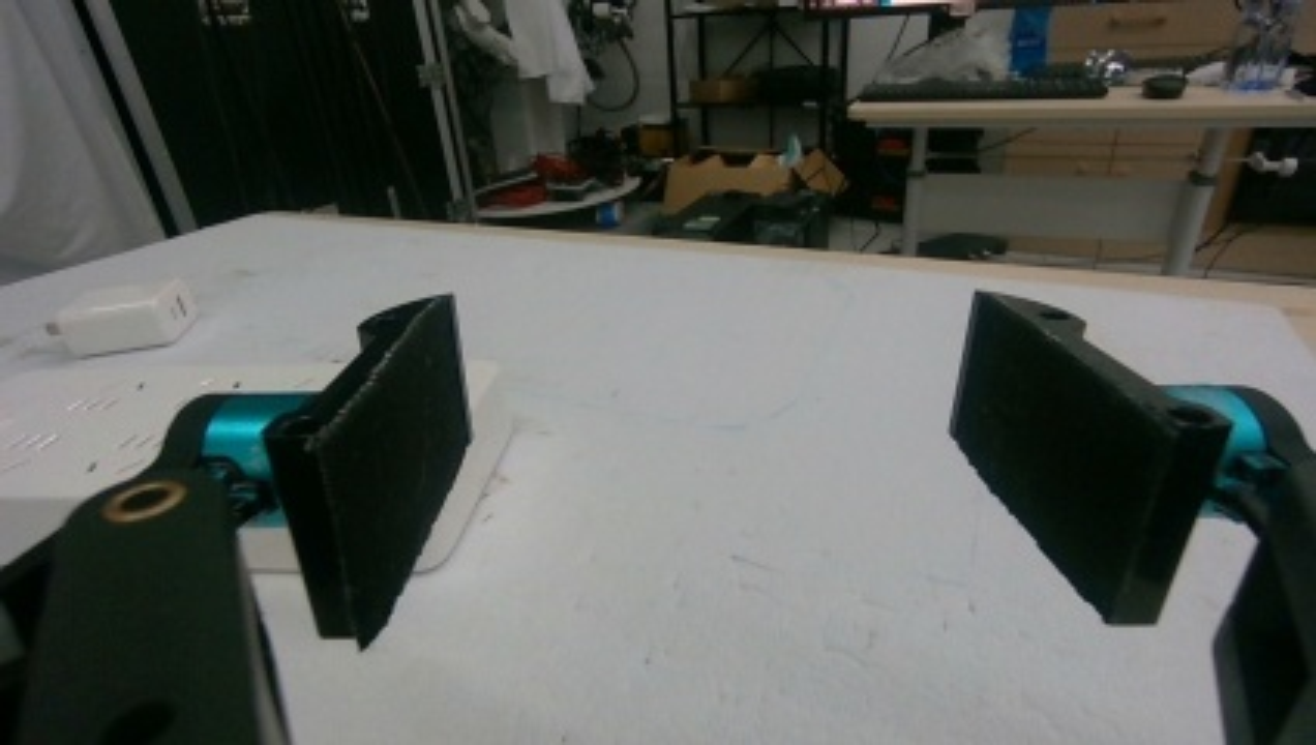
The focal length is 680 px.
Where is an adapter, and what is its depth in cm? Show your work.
Pixel: (125, 318)
Edge pixels: (117, 286), (126, 350)
Apparent size = sqrt((126 - 117)^2 + (350 - 286)^2) = 65 px
Real size ≈ 3.8 cm
Distance from the camera = focal length * real size / apparent size = 680 * 3.8 / 65 = 39.8 cm
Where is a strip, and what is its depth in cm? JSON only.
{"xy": [94, 426], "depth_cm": 24.1}
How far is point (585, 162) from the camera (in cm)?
312.7
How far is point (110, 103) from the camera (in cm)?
144.8
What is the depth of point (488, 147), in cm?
328.6
